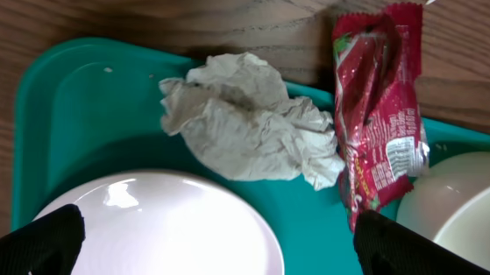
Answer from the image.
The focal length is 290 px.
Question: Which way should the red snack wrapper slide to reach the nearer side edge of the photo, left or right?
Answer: Right

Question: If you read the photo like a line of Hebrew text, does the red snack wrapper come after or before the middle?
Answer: Before

